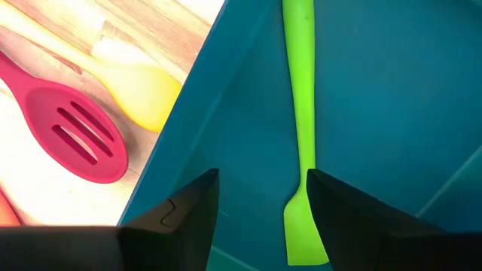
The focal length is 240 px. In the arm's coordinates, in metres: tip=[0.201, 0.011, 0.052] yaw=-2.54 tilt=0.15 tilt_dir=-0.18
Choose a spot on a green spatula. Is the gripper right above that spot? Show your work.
Green spatula: at (302, 143)
Going straight down, the gripper lands at: (265, 140)
Error right in the image: about 0.024 m
Error up in the image: about 0.000 m
Image right, in the arm's axes = (cos(yaw), sin(yaw)) = (cos(-2.54), sin(-2.54)) = (-0.824, -0.566)
Image up, in the arm's axes = (-sin(yaw), cos(yaw)) = (0.566, -0.824)
Move = error right * image right + error up * image up = 0.024 * (-0.824, -0.566) + 0.000 * (0.566, -0.824) = (-0.020, -0.014) m
New position = tip + move = (0.201, 0.011) + (-0.020, -0.014) = (0.181, -0.003) m
Distance to move = sqrt((-0.020)^2 + (-0.014)^2) = 0.024 m
Lined up (within 0.02 m)? 0.024 >= 0.02, so no
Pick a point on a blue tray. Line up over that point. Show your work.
Blue tray: at (392, 113)
Going straight down, the gripper lands at: (265, 140)
Error right in the image: about 0.080 m
Error up in the image: about 0.021 m
Image right, in the arm's axes = (cos(yaw), sin(yaw)) = (cos(-2.54), sin(-2.54)) = (-0.824, -0.566)
Image up, in the arm's axes = (-sin(yaw), cos(yaw)) = (0.566, -0.824)
Move = error right * image right + error up * image up = 0.080 * (-0.824, -0.566) + 0.021 * (0.566, -0.824) = (-0.054, -0.063) m
New position = tip + move = (0.201, 0.011) + (-0.054, -0.063) = (0.147, -0.052) m
Distance to move = sqrt((-0.054)^2 + (-0.063)^2) = 0.083 m
Lined up to begin with (within 0.02 m)? 0.083 >= 0.02, so no
